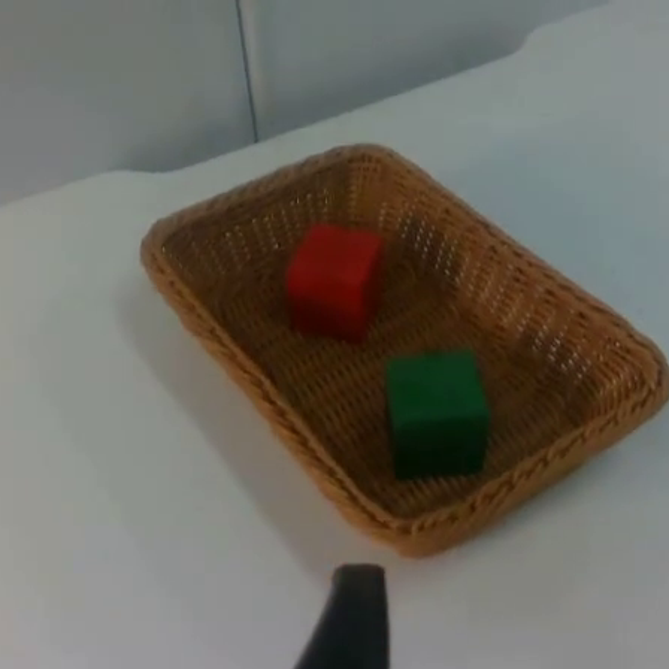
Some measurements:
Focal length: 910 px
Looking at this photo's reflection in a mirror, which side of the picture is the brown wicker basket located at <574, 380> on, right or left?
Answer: left
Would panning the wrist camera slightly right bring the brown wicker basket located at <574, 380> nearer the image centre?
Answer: yes
